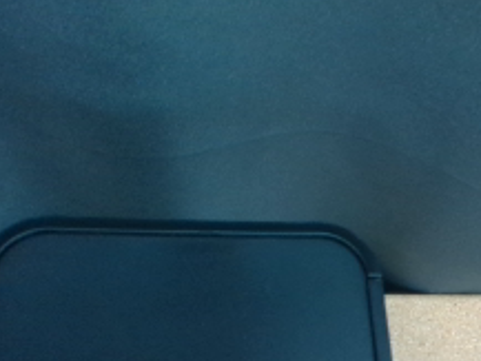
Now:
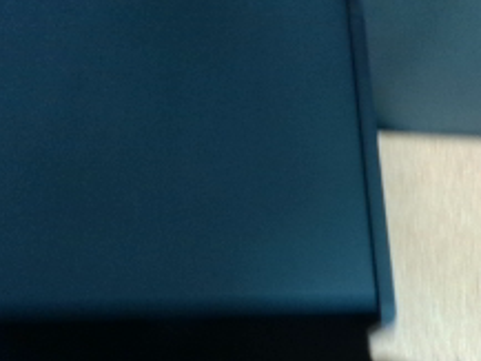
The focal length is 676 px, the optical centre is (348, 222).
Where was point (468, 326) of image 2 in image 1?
out of view
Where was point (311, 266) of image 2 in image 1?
out of view
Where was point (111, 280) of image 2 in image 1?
out of view
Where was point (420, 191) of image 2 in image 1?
[441, 358]
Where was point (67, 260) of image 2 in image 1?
out of view
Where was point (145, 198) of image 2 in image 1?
out of view
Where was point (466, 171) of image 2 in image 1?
out of view
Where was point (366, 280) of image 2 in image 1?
out of view
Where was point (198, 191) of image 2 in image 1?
out of view
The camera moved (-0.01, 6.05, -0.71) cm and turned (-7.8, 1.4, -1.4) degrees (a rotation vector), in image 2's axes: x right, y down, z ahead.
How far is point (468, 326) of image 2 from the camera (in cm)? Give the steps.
Same point in image 1: out of view, so can't triangulate
Estimated depth ≈ 52.9 cm
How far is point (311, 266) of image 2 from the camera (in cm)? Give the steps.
Same point in image 1: out of view, so can't triangulate
Estimated depth ≈ 18.6 cm
